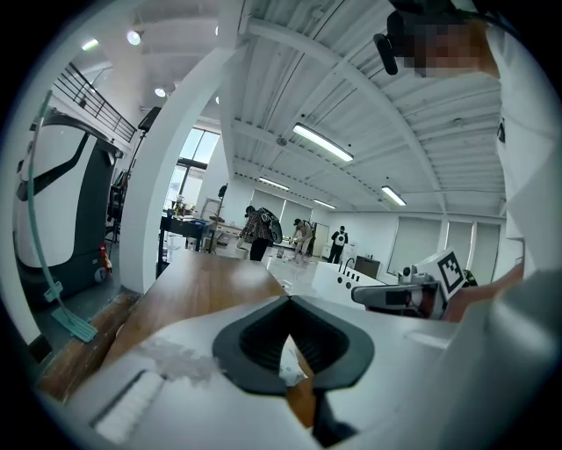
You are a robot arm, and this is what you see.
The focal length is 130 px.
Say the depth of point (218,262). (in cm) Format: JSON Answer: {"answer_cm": 80}
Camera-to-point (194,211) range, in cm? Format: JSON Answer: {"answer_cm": 503}
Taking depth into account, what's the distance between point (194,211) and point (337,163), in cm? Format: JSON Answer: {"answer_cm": 562}
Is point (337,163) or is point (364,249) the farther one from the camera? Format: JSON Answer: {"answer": "point (364,249)"}
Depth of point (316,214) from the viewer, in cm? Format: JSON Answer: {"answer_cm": 505}
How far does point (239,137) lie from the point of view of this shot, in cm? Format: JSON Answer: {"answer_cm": 284}
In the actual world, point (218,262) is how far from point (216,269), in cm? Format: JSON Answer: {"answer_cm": 12}
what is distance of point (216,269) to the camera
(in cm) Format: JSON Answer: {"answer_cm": 69}
